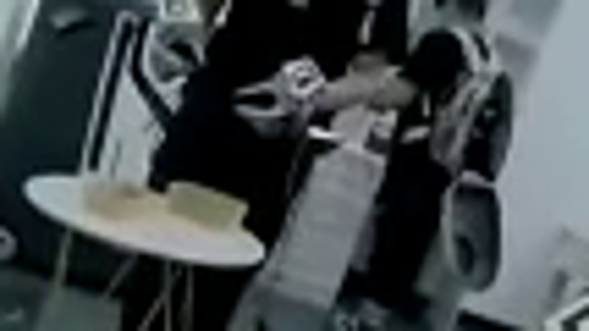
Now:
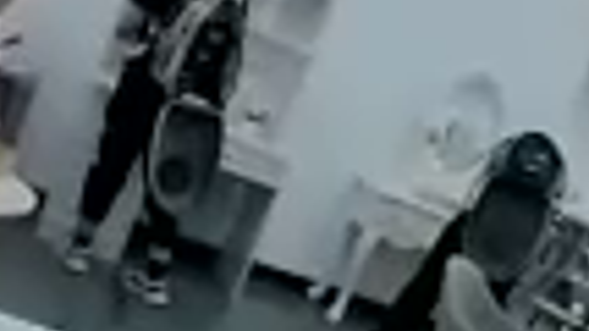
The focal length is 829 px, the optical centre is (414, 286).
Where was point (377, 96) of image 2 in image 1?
[583, 145]
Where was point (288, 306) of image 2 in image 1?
out of view
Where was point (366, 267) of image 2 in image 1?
hidden
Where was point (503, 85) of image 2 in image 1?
out of view
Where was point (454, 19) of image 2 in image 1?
out of view
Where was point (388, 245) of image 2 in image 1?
out of view
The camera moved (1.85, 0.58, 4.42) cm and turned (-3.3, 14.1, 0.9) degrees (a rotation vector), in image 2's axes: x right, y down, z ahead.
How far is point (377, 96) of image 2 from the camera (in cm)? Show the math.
Same point in image 1: (583, 145)
Lens distortion: small
Corrected for the turn = (583, 145) rotated by (3.3, -14.1, -0.9) degrees = (375, 97)
Parallax in x = 375 - 377 = -2 px, too small to triangulate
Estimated depth ≈ 445.6 cm
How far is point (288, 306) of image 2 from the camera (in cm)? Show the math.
Same point in image 1: out of view, so can't triangulate
Estimated depth ≈ 431.1 cm
